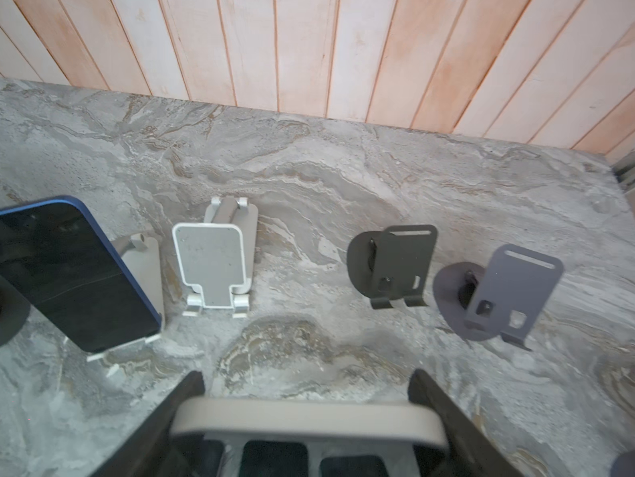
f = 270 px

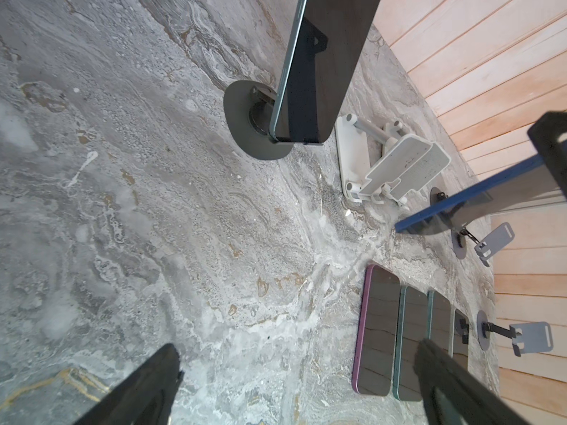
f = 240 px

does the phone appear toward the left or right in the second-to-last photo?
left
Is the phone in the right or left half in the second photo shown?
right
